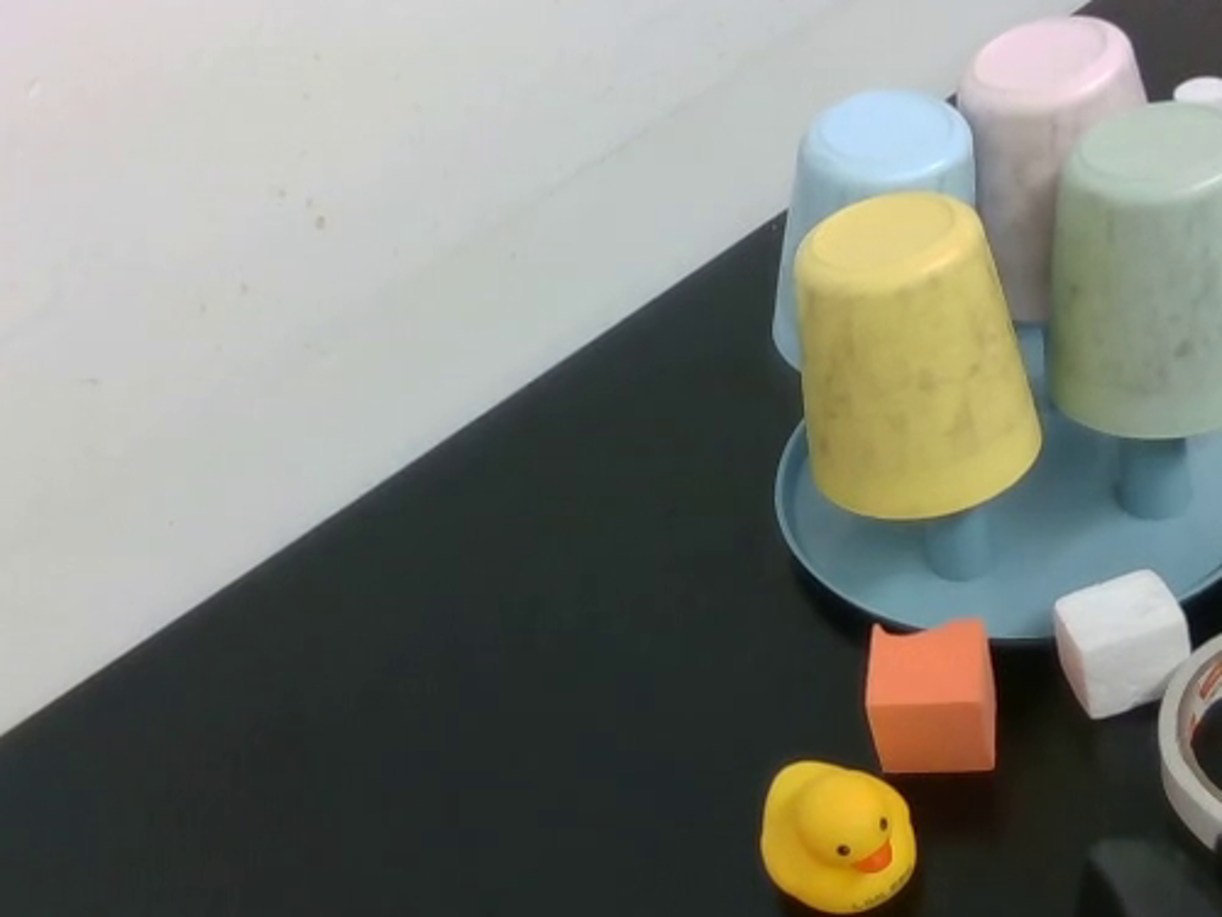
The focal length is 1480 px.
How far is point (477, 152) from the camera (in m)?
0.697
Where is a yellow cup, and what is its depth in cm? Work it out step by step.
Location: (922, 421)
Edges: (890, 197), (935, 517)
Span in the image = sqrt((935 - 890)^2 + (517 - 197)^2) = 323 px
Physical span: about 10.7 cm
Distance from the camera = focal length * physical span / span in the image = 1480 * 10.7 / 323 = 49.0 cm
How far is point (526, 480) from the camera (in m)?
0.700
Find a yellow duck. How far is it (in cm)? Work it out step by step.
Location: (841, 854)
Edges: (763, 823), (915, 858)
Span in the image = sqrt((915 - 763)^2 + (858 - 823)^2) = 156 px
Physical span: about 4.9 cm
Distance from the camera = focal length * physical span / span in the image = 1480 * 4.9 / 156 = 46.5 cm
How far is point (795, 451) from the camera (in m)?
0.654
